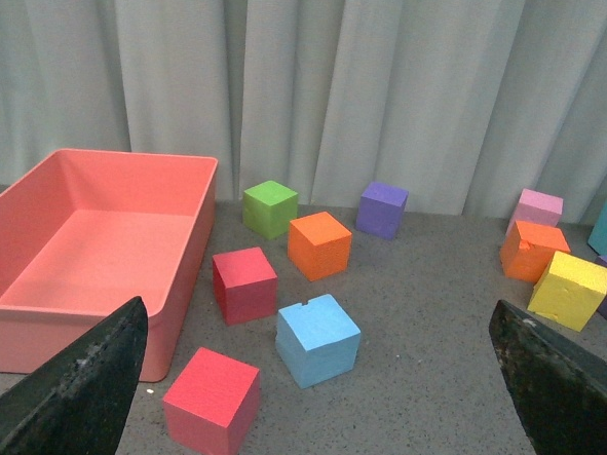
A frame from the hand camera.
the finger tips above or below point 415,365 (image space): above
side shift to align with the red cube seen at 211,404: 6 cm left
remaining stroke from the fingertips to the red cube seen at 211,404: 13 cm
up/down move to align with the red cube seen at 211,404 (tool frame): 21 cm down
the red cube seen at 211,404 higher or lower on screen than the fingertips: lower
